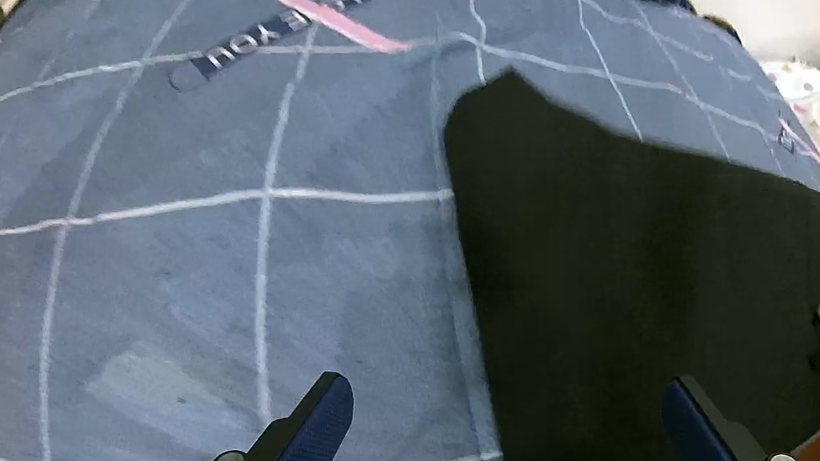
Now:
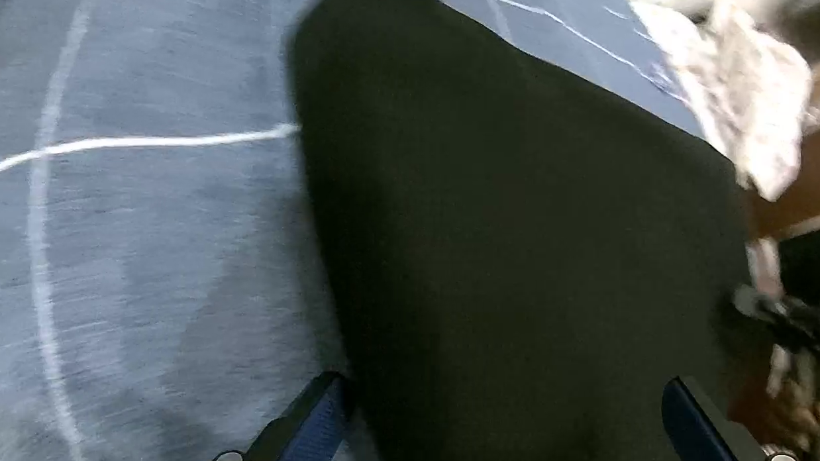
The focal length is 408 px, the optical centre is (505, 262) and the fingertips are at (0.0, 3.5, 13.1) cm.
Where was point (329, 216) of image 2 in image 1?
[473, 261]
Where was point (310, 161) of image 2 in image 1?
[460, 220]
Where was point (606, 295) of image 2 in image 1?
[697, 327]
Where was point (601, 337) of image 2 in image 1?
[688, 361]
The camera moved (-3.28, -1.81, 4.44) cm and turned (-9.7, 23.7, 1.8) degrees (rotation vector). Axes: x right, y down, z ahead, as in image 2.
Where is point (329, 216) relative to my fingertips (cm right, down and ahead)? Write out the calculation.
In image 1: (473, 261)
Lens distortion: too large to triangulate
Depth ~ 12.0 cm
Right of the camera ~ -5.5 cm
Down from the camera ~ -1.5 cm
Offset = (right, down, depth) - fingertips = (-5.5, -1.5, 12.0) - (0.0, 3.5, 13.1) = (-5.5, -5.0, -1.1) cm
Between the fingers? no
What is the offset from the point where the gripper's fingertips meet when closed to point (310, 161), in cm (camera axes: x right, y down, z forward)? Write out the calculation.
In image 1: (460, 220)
Lens distortion: too large to triangulate
Depth ~ 12.1 cm
Right of the camera ~ -6.4 cm
Down from the camera ~ -3.3 cm
Offset = (right, down, depth) - fingertips = (-6.4, -3.3, 12.1) - (0.0, 3.5, 13.1) = (-6.4, -6.8, -1.0) cm
Between the fingers? no
